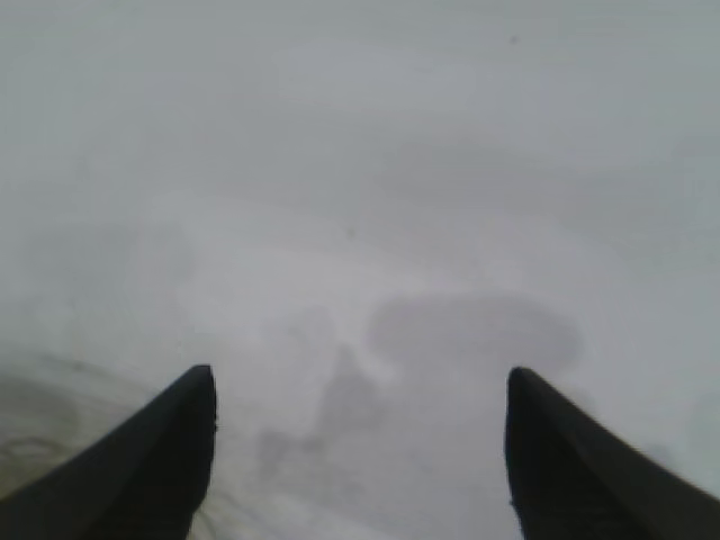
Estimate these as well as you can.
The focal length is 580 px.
From this vantage point, how far off is point [329, 503]?
a. 10.1 inches
b. 4.9 inches
a
From point [578, 167], how far is point [259, 97]?
a. 0.9 inches
b. 3.5 inches
c. 6.7 inches
d. 1.8 inches
c
Depth to point [259, 97], please.
a. 5.3 inches
b. 8.2 inches
c. 3.5 inches
d. 12.5 inches
d
What's the camera's distance to point [578, 167]?
a. 46.1 inches
b. 10.8 inches
c. 5.2 inches
d. 22.3 inches
b
Give me the difference in range between point [147, 72] and point [72, 446], the first being farther.
a. 2.0 inches
b. 4.3 inches
c. 0.9 inches
a
